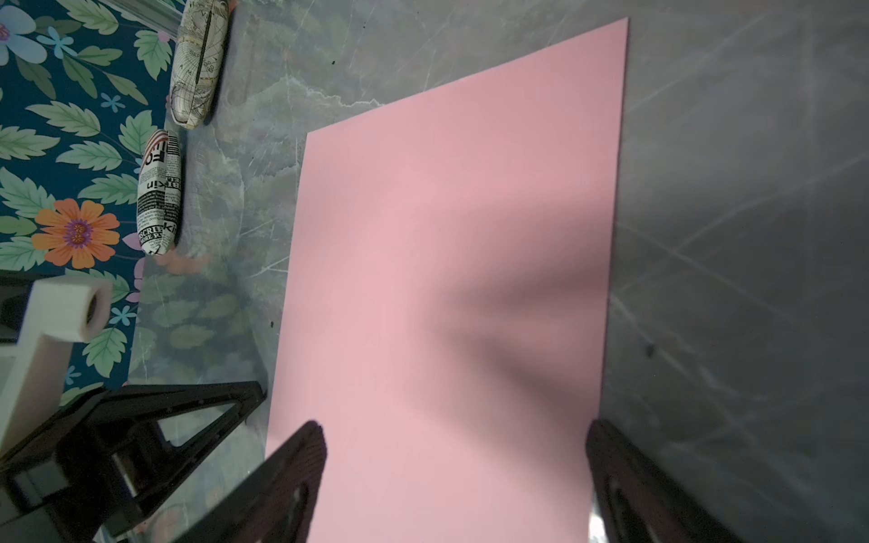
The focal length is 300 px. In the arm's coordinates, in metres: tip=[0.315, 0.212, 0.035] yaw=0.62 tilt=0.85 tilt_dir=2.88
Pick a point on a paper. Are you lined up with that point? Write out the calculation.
Paper: pixel (441, 347)
Going straight down, the gripper lands at: (493, 415)
Error right in the picture ≈ -0.025 m
Error up in the picture ≈ 0.022 m
Picture right, in the arm's axes = (cos(yaw), sin(yaw)) = (cos(0.62), sin(0.62)) = (0.814, 0.581)
Picture up, in the arm's axes = (-sin(yaw), cos(yaw)) = (-0.581, 0.814)
Move = error right × picture right + error up × picture up = -0.025 × (0.814, 0.581) + 0.022 × (-0.581, 0.814) = (-0.033, 0.003) m
New position = tip + move = (0.315, 0.212) + (-0.033, 0.003) = (0.282, 0.215) m
Length of the move = √((-0.033)² + 0.003²) = 0.033 m
Lined up (within 0.02 m)? 0.033 ≥ 0.02, so no
